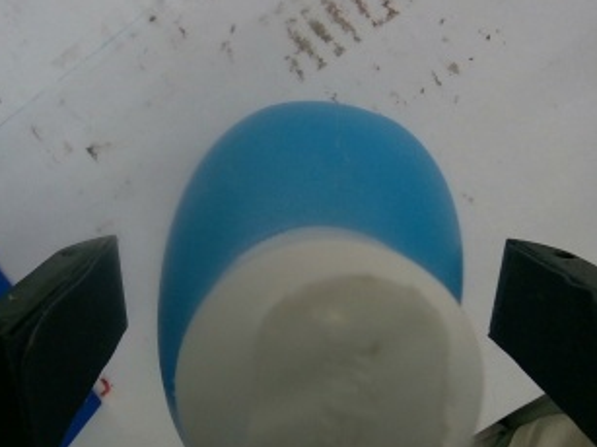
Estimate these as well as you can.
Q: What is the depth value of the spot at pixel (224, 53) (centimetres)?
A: Around 21.7 cm.
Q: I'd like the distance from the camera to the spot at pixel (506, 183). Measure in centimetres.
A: About 23.4 cm.
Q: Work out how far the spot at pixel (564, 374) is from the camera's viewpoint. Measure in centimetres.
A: I'd say 8.1 cm.
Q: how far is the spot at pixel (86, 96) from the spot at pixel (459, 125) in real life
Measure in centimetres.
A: Looks like 19.8 cm.
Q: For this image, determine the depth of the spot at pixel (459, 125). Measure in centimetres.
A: Maybe 22.9 cm.
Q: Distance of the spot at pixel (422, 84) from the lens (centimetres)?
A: Maybe 22.5 cm.
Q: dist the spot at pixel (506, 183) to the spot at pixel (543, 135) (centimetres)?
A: Straight line: 3.1 cm.
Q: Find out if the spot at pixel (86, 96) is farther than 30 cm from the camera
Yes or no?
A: no
